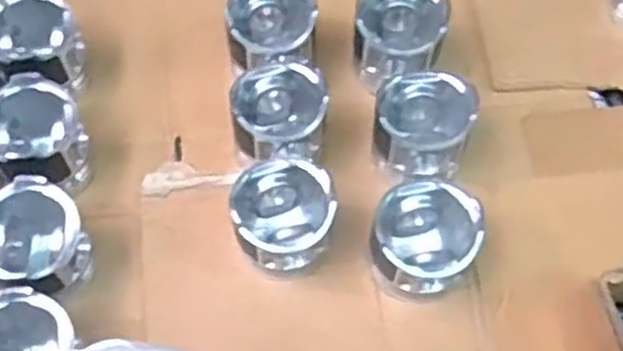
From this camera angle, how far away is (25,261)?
635 mm

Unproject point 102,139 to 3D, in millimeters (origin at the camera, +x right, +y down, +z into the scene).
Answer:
(-197, -34, 720)

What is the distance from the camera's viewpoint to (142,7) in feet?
2.60

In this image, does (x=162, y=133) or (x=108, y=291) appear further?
(x=162, y=133)

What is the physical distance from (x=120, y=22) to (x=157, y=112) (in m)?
0.12

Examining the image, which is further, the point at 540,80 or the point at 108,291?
the point at 540,80

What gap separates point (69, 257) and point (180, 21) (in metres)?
0.30

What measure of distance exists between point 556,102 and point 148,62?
15.80 inches

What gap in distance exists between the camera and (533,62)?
0.77m

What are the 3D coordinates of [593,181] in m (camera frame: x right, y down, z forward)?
(0.255, 0.006, 0.706)

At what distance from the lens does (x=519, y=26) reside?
0.78 m

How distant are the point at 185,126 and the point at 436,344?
30.8 centimetres

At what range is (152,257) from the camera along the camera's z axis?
2.194ft

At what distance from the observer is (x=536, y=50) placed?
771mm

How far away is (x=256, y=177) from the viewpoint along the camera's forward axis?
62.2cm

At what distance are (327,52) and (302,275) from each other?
0.24 metres

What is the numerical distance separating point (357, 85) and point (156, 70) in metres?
0.20

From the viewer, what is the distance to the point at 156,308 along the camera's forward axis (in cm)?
65.1

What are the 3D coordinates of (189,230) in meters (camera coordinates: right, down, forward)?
(-0.109, 0.049, 0.680)

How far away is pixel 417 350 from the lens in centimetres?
62.8

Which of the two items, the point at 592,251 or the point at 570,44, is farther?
the point at 570,44
